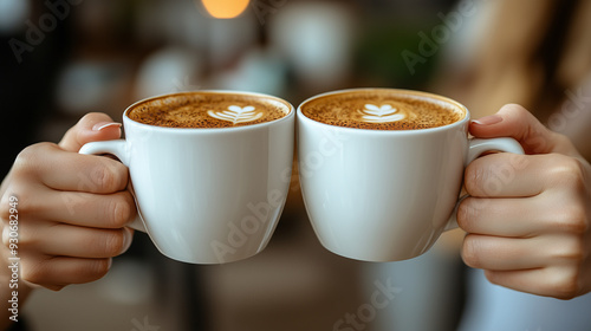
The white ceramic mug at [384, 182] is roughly 0.11m across.
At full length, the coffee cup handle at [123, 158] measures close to 0.05m.
